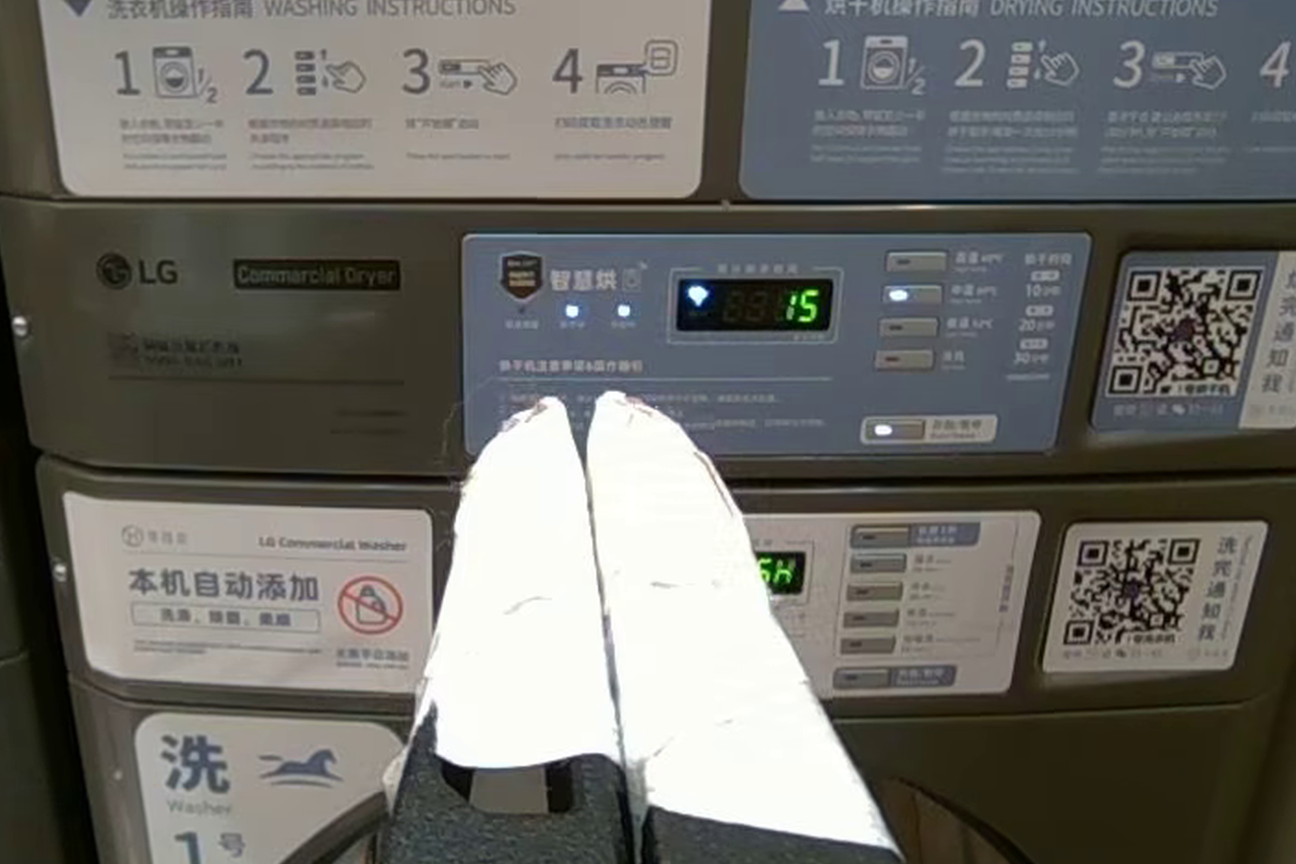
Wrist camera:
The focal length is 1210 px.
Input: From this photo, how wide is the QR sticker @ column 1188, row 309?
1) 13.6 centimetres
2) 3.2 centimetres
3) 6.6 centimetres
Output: 3
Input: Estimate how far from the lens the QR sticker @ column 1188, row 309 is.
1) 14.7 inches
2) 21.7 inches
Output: 2
